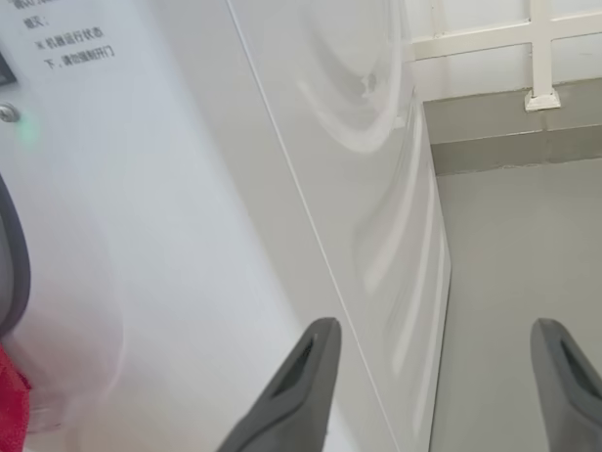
**Question:** Who's farther from the camera here, the surface at column 269, row 293 or the surface at column 309, row 27?
**Answer:** the surface at column 309, row 27

**Question:** Depth to the surface at column 558, row 33, please. No need to be exact.
**Answer:** 86 cm

**Question:** In this picture, how far from the camera is the surface at column 561, row 422? No need to be exact.
**Answer:** 7 cm

